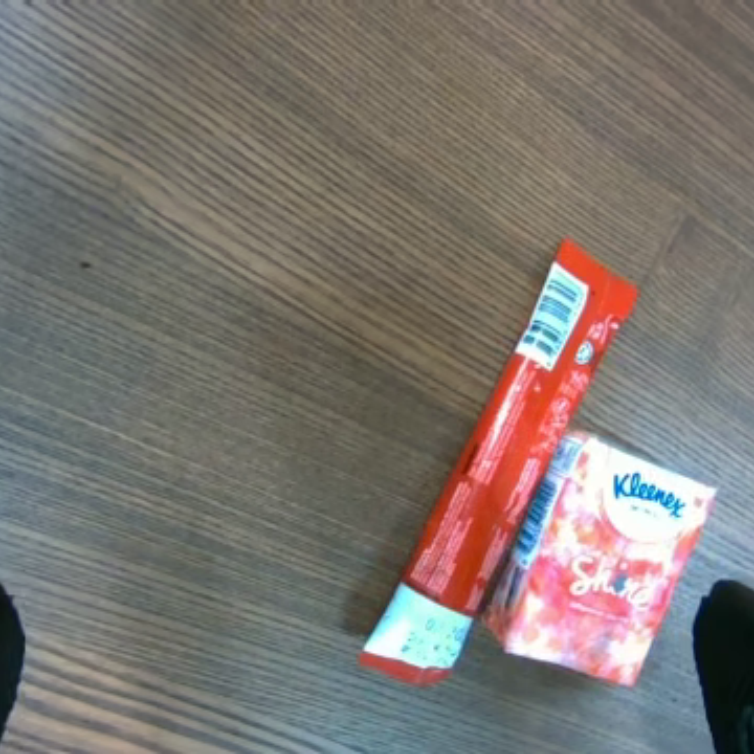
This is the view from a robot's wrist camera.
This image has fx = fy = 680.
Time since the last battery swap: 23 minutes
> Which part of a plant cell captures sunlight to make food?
The chloroplast
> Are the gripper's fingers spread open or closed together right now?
Spread open
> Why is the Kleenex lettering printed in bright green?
The Kleenex lettering is actually blue, not green.
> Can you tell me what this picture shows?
A long red packet and a small pink and white Kleenex pack lie side by side on a brown wood-grain surface, with dark gripper fingers at the lower edges.
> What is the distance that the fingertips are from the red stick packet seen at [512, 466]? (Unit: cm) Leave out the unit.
13.7
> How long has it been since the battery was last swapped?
It has been 23 minutes since the last battery swap.
